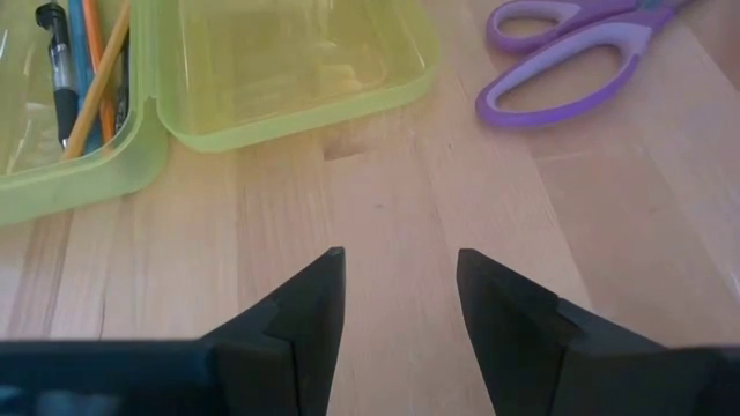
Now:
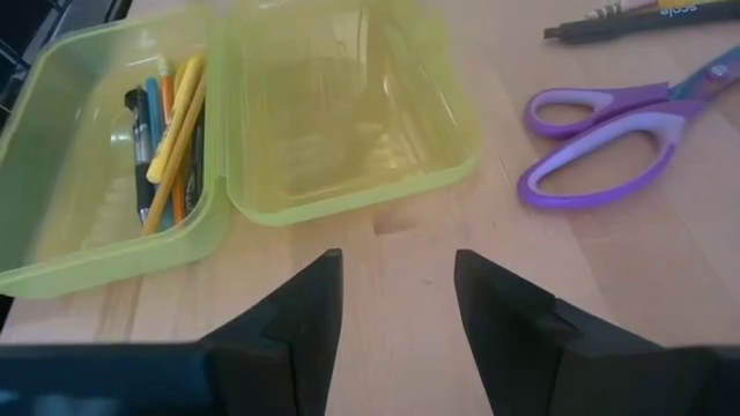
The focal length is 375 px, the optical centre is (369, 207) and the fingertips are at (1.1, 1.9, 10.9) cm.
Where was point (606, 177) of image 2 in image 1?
[566, 92]
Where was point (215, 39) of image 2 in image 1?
out of view
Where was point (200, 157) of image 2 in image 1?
[126, 79]
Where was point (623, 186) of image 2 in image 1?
[583, 100]
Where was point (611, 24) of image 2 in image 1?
out of view
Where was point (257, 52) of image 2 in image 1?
out of view
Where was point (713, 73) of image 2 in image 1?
out of view
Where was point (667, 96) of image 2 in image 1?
[635, 6]
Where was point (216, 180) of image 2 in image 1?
[145, 102]
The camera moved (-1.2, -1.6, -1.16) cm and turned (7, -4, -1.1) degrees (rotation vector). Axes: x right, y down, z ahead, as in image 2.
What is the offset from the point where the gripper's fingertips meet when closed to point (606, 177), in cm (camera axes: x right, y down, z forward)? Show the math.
Match in image 1: (566, 92)
Lens distortion: small
With the camera's turn undone = (566, 92) rotated by (-7, 4, 1.1) degrees = (596, 141)
Disparity in y = 141 - 177 = -36 px
Pixels from centre = 141 - 207 = -66 px
Depth = (focal length × move down - pixels from centre × move ahead) / disparity = (375 × (-1.6) - (-66) × (-1.16)) / (-36) = (-600 - 76.56) / (-36) = -676.56 / (-36) = 18.8 cm
Right of the camera ≈ 12.0 cm
Down from the camera ≈ -1.6 cm
Offset = (right, down, depth) - fingertips = (12.0, -1.6, 18.8) - (1.1, 1.9, 10.9) = (10.9, -3.5, 7.9) cm
Between the fingers? no
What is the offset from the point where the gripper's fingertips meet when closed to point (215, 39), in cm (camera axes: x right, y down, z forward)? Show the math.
Match in image 1: out of view, so can't triangulate
Estimated depth ≈ 28.1 cm
Right of the camera ≈ -11.7 cm
Down from the camera ≈ -12.8 cm
Offset = (right, down, depth) - fingertips = (-11.7, -12.8, 28.1) - (1.1, 1.9, 10.9) = (-12.8, -14.7, 17.2) cm
Between the fingers? no
